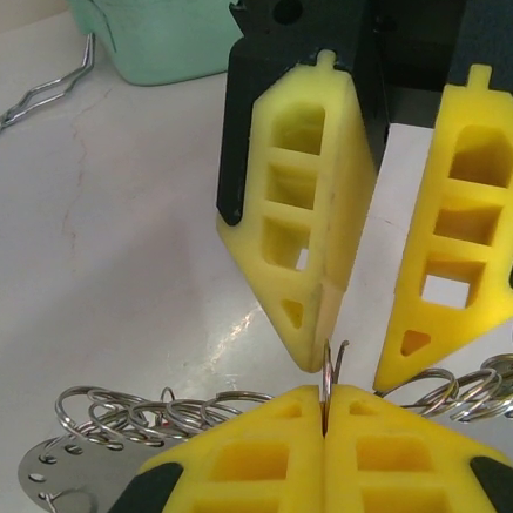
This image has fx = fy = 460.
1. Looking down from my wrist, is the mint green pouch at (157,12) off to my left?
yes
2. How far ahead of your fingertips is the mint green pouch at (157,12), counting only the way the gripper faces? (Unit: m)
0.344
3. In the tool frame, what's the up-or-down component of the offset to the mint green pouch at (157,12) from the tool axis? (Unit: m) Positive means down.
-0.078
